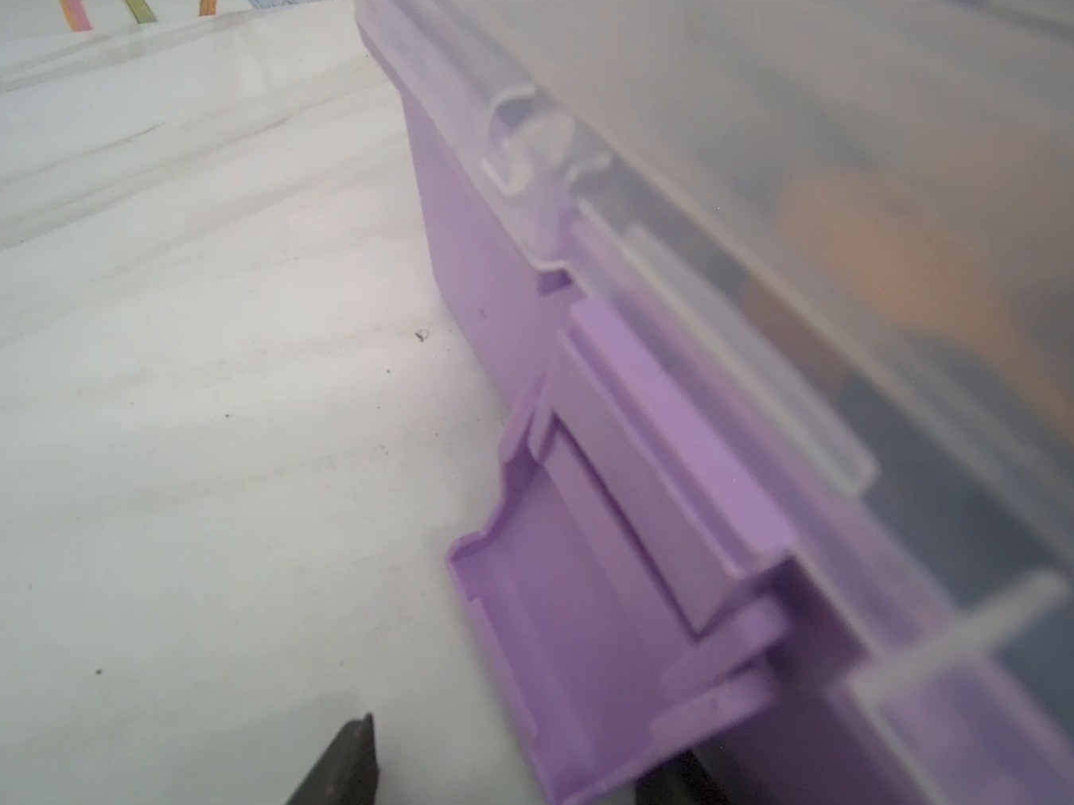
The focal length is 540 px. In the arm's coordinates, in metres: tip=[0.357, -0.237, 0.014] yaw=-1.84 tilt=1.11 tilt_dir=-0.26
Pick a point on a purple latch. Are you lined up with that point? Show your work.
Purple latch: pixel (629, 461)
Where the gripper would land if lowered straight down: (504, 762)
Error right in the picture ≈ 0.014 m
Error up in the picture ≈ 0.018 m
Picture right, in the arm's axes = (cos(yaw), sin(yaw)) = (cos(-1.84), sin(-1.84)) = (-0.266, -0.964)
Picture up, in the arm's axes = (-sin(yaw), cos(yaw)) = (0.964, -0.266)
Move = error right * picture right + error up * picture up = 0.014 * (-0.266, -0.964) + 0.018 * (0.964, -0.266) = (0.014, -0.018) m
New position = tip + move = (0.357, -0.237) + (0.014, -0.018) = (0.371, -0.255) m
Length of the move = sqrt(0.014^2 + (-0.018)^2) = 0.023 m
Lined up (within 0.02 m)? 0.023 >= 0.02, so no
